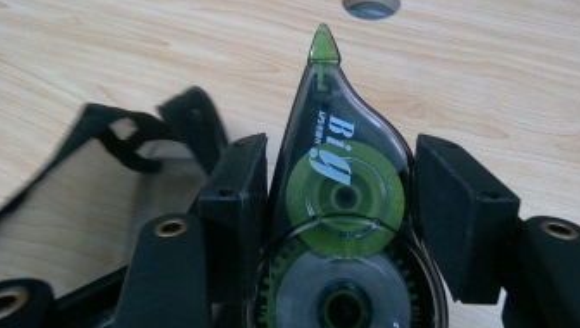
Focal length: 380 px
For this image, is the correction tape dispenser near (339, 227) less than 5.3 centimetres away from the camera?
no

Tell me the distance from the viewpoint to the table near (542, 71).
26 centimetres

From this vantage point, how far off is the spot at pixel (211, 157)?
17 centimetres

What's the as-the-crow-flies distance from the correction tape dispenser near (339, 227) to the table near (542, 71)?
26 centimetres

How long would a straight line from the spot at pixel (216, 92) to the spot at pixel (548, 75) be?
24 centimetres

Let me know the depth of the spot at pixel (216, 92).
27 centimetres

